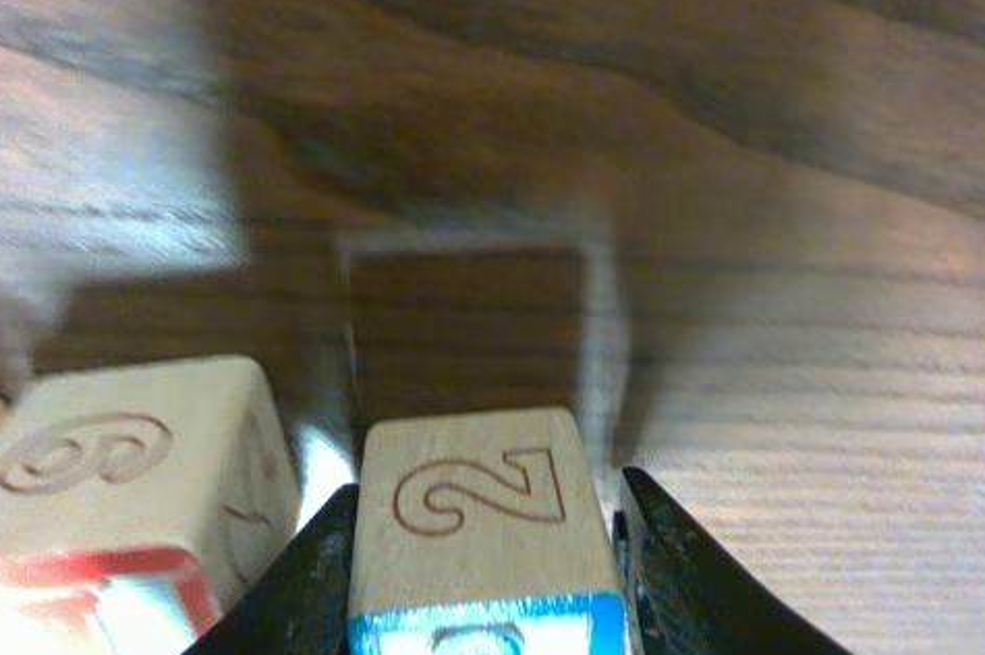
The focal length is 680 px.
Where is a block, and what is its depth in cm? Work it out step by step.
Position in the image: (486, 585)
Edge pixels: (355, 536), (606, 536)
Span in the image = 606 − 355 = 251 px
Actual span ≈ 2.9 cm
Distance = focal length × actual span / span in the image = 680 × 2.9 / 251 = 7.9 cm
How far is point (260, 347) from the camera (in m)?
0.087
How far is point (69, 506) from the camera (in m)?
0.066
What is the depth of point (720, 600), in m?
0.061
